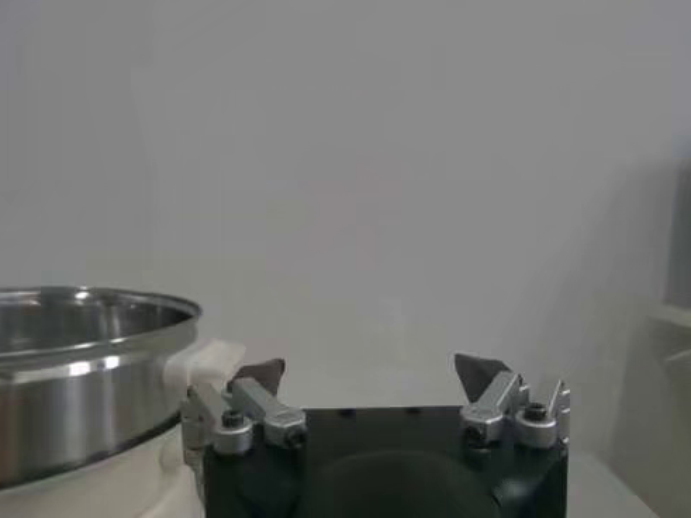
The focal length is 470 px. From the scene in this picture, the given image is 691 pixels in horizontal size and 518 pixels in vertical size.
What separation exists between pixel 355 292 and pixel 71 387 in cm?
43.4

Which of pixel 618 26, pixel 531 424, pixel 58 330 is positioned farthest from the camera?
pixel 618 26

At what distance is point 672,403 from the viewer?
631mm

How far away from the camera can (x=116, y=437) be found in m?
0.29

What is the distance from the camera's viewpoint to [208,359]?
0.34 m

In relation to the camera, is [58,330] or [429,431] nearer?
[429,431]

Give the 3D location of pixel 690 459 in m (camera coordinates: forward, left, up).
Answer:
(0.629, -0.488, -0.284)

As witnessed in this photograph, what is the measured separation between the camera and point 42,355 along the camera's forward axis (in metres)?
0.26

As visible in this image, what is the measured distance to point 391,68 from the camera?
641 millimetres

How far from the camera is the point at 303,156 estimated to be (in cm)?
65.7

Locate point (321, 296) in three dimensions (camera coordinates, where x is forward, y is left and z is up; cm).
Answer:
(66.8, 3.4, -5.4)

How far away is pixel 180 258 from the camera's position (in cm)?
68.0

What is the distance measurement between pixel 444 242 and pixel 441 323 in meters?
0.11

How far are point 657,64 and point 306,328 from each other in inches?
24.16

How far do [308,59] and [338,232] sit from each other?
0.24 meters

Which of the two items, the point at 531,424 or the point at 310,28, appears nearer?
the point at 531,424

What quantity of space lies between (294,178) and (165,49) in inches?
9.89

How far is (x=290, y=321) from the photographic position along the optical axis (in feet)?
2.21

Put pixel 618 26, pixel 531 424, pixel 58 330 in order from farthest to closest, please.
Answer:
pixel 618 26 > pixel 58 330 > pixel 531 424

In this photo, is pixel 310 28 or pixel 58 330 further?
pixel 310 28

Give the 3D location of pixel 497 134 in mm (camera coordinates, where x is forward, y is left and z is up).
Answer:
(639, -211, 173)

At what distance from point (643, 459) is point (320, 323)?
501mm

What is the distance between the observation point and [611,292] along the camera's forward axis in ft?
2.09
